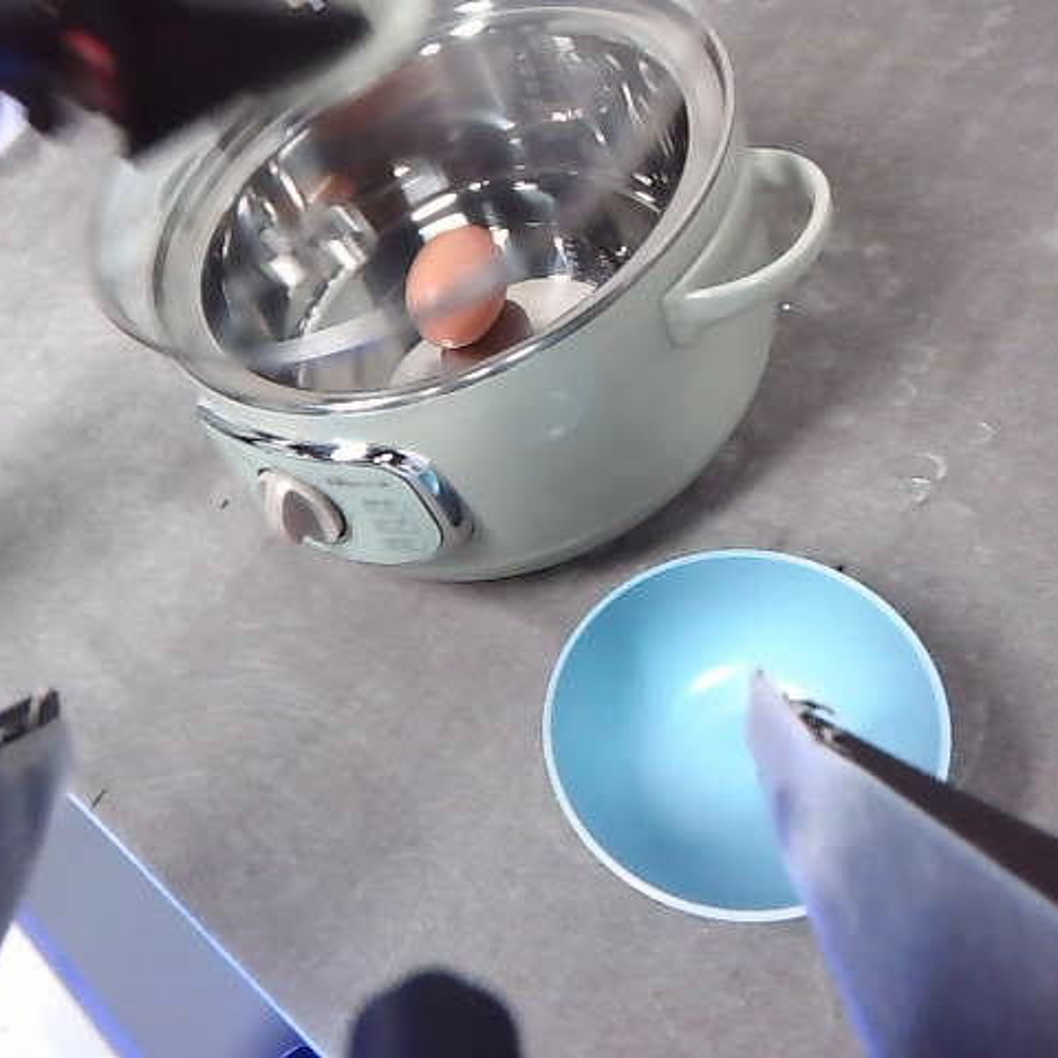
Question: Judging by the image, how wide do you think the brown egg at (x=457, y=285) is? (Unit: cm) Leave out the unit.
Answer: 4.3

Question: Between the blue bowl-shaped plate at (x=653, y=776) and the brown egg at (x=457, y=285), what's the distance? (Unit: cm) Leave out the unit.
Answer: 21.1

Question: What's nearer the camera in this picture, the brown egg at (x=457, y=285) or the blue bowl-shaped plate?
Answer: blue bowl-shaped plate

